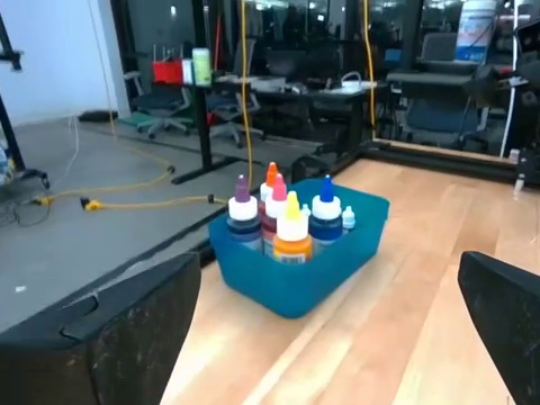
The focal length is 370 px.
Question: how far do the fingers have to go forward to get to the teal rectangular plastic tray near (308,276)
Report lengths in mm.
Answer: 188 millimetres

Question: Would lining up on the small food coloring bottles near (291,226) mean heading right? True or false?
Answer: false

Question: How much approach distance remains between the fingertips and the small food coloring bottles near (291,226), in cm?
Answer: 19.2 centimetres

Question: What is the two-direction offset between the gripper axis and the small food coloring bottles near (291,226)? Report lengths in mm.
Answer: 18 millimetres to the left, then 68 millimetres down

